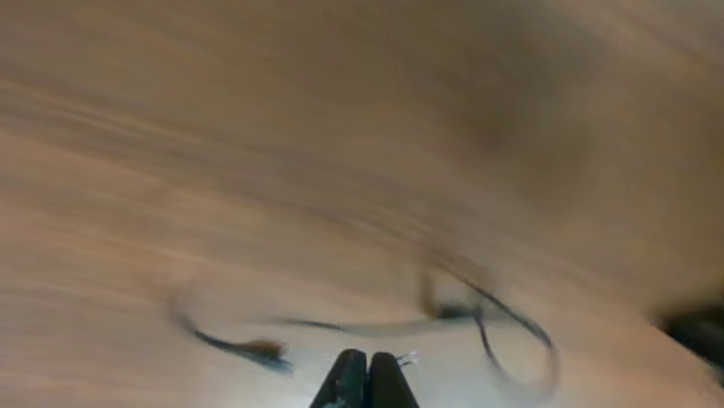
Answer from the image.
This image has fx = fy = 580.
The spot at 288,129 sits 47.9 cm from the camera.
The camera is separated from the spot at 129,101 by 43.0 cm.
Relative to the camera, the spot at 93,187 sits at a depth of 42.6 cm.
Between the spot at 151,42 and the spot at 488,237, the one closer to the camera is the spot at 151,42.
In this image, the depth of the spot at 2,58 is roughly 39.6 cm.
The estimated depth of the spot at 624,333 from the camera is 65.4 cm.
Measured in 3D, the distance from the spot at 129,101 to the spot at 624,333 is 56.6 cm.
